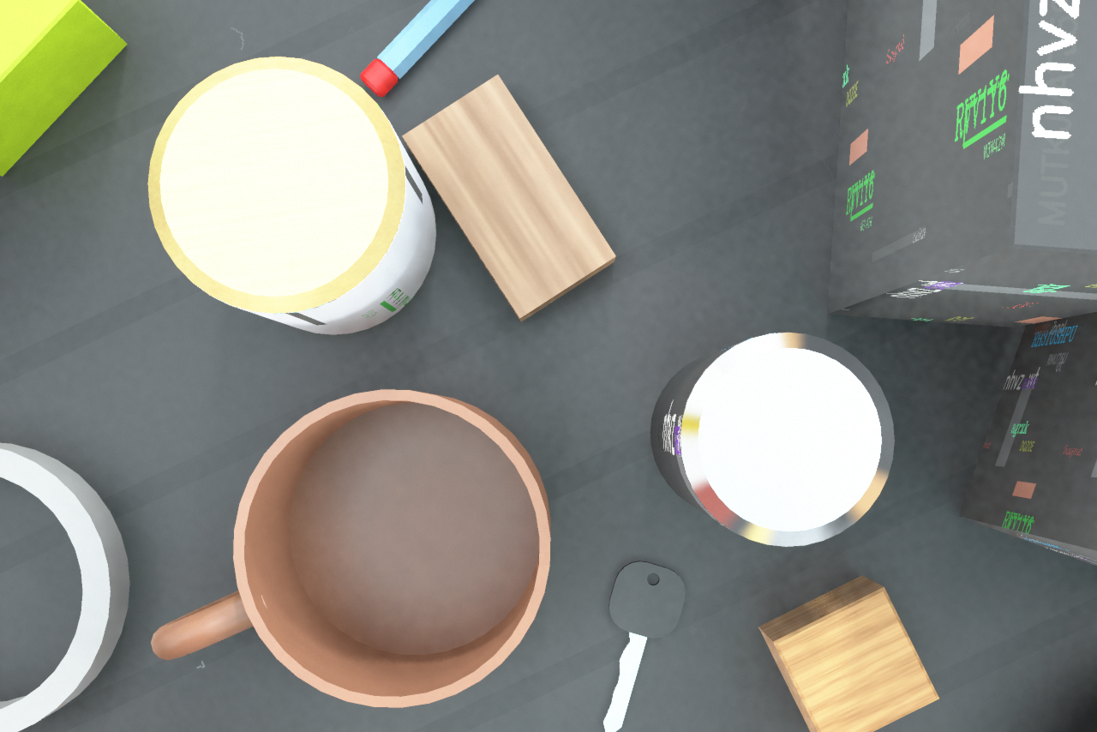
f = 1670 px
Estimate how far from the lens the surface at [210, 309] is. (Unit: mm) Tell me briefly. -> 545mm from the camera.
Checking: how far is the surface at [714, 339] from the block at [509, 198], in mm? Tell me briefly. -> roughly 82mm
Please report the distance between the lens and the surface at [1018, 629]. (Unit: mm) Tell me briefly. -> 542mm.
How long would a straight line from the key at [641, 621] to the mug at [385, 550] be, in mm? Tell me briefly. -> Approximately 86mm.
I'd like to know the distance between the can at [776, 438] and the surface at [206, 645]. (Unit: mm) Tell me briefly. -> Approximately 175mm.
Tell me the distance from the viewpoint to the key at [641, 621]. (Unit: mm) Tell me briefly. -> 539mm, roughly.
